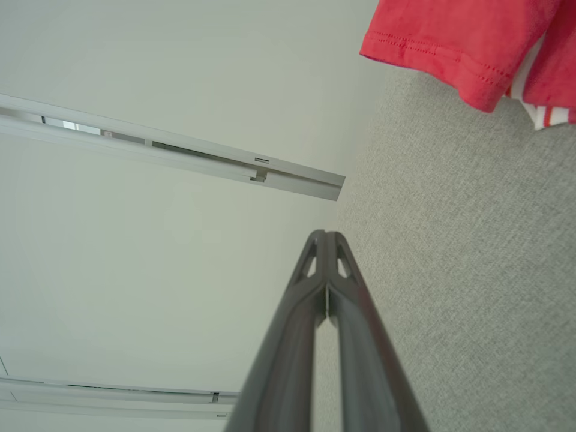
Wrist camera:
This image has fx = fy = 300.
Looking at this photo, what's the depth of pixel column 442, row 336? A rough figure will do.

That's 18 cm.

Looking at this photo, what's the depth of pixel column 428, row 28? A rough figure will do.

That's 17 cm.

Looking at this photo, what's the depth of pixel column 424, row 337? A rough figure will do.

That's 19 cm.

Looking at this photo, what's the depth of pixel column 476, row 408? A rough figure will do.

That's 15 cm.

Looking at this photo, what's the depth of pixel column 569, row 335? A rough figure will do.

That's 11 cm.

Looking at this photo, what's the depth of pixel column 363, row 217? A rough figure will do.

That's 32 cm.

